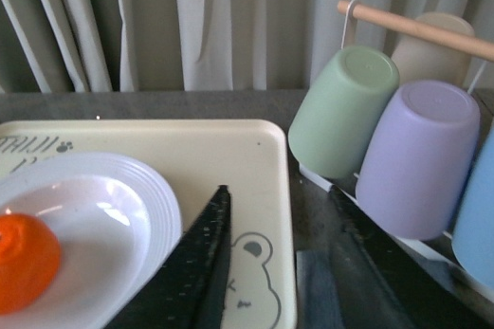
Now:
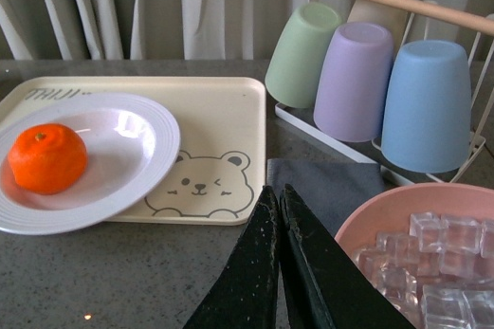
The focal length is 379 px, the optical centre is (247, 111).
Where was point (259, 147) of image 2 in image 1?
[283, 226]
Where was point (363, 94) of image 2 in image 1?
[436, 187]
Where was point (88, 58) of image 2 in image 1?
[71, 90]
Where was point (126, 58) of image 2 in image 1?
[115, 90]
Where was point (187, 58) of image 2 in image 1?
[187, 89]
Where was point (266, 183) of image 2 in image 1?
[297, 292]
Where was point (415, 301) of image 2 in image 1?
out of view
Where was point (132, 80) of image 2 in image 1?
[121, 123]
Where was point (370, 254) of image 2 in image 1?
out of view
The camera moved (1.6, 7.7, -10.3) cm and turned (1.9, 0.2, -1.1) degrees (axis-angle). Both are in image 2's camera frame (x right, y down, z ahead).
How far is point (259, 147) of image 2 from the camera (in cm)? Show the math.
Match in image 1: (283, 226)
Lens distortion: small
Without the rotation = (283, 226) rotated by (-1.9, -0.2, 1.1) degrees = (280, 240)
Parallax in y = 240 - 147 = 93 px
Pixels from centre = 240 - 111 = 129 px
Depth = (focal length * move down - pixels from centre * move ahead) / parallax = (379 * 7.7 - 129 * (-10.3)) / 93 = (2918.3 - (-1328.7)) / 93 = 4247 / 93 = 45.7 cm
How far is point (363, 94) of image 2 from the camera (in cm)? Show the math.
Match in image 1: (436, 187)
Lens distortion: small
Without the rotation = (436, 187) rotated by (-1.9, -0.2, 1.1) degrees = (434, 204)
Parallax in y = 204 - 94 = 110 px
Pixels from centre = 204 - 111 = 93 px
Depth = (focal length * move down - pixels from centre * move ahead) / parallax = (379 * 7.7 - 93 * (-10.3)) / 110 = (2918.3 - (-957.9)) / 110 = 3876.2 / 110 = 35.2 cm
